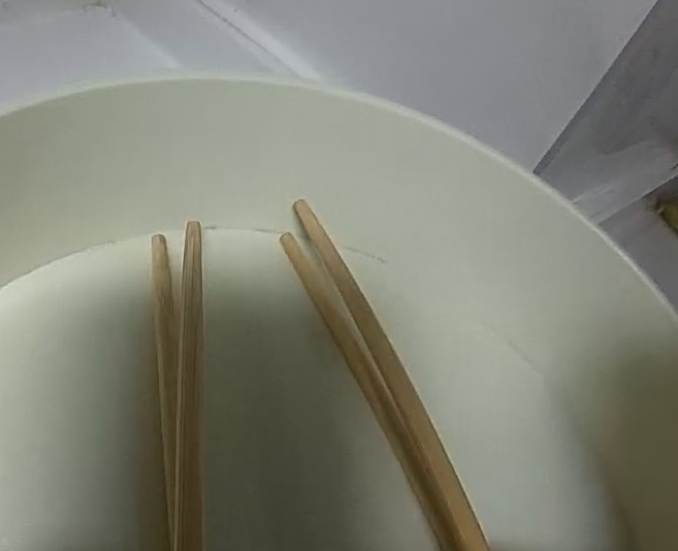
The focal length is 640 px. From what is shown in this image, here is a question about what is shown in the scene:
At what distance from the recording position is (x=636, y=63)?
195mm

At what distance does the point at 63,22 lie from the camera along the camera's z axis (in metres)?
0.312

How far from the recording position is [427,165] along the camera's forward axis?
20.6 centimetres

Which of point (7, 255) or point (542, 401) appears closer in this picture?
point (7, 255)

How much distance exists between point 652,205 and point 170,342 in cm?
39.8

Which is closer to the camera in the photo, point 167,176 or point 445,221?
point 167,176

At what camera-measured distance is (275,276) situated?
204 millimetres

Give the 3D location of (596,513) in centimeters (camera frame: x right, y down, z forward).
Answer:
(9.6, 7.7, 20.3)

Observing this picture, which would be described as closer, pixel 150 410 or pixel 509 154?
pixel 150 410

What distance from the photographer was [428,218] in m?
0.217

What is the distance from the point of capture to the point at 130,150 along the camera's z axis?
0.170 metres

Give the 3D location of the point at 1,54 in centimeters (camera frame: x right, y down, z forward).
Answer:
(-16.0, -12.2, 27.7)

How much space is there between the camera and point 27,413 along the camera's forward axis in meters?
0.145

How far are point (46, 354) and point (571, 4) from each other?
0.195 metres

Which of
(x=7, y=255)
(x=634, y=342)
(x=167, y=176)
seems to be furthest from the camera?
(x=634, y=342)

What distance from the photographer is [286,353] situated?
0.188 m

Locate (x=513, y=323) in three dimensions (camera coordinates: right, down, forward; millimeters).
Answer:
(65, 15, 229)

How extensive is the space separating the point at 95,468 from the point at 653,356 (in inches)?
7.23

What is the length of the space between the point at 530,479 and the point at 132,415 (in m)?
0.131

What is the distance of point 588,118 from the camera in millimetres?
204

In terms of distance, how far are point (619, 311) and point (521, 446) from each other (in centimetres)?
5.9

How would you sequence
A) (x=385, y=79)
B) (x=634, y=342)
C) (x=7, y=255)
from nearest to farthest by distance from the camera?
(x=7, y=255)
(x=634, y=342)
(x=385, y=79)

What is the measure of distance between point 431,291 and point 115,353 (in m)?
0.116
